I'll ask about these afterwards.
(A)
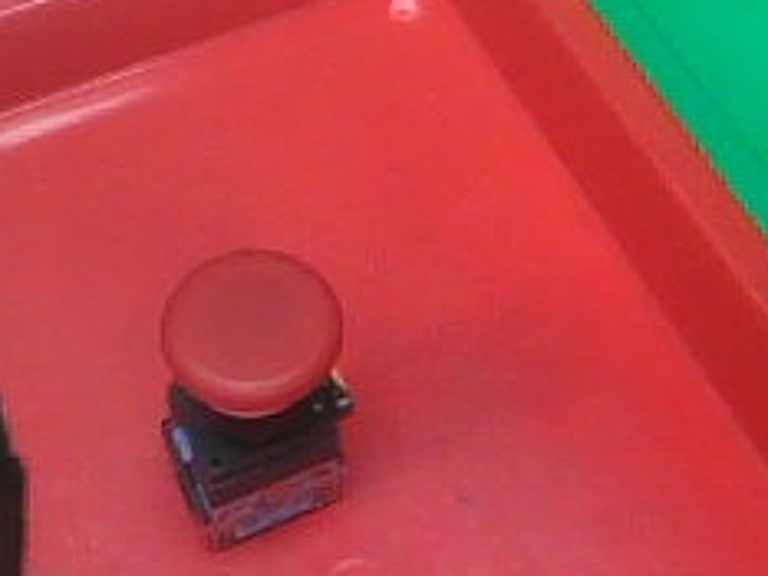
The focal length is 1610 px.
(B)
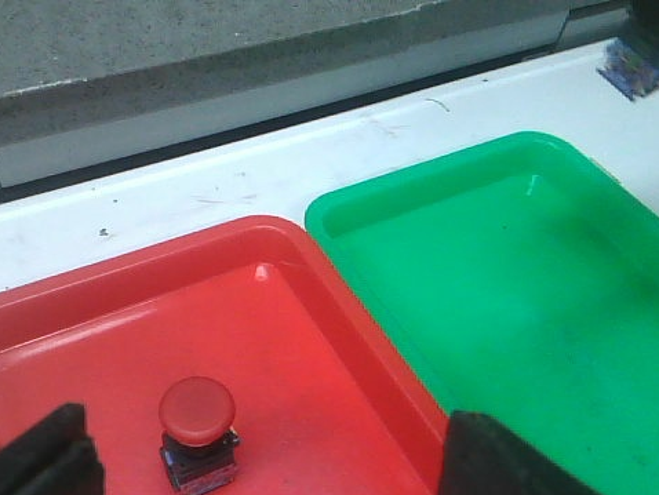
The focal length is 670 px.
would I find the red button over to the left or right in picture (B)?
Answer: left
